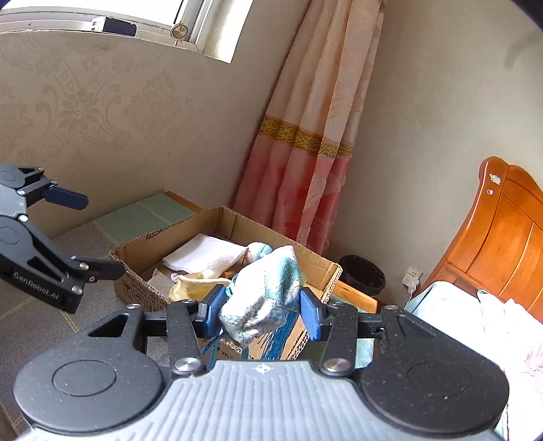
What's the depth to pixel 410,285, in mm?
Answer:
It's 1117 mm away.
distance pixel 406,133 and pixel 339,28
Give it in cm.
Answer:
Best guess: 56.6 cm.
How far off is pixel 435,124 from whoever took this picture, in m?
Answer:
Its depth is about 0.862 m.
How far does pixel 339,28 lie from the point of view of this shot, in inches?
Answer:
Approximately 24.0 in.
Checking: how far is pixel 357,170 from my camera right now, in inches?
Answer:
I'd say 43.6 in.
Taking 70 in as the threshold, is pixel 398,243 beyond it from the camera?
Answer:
Nope.
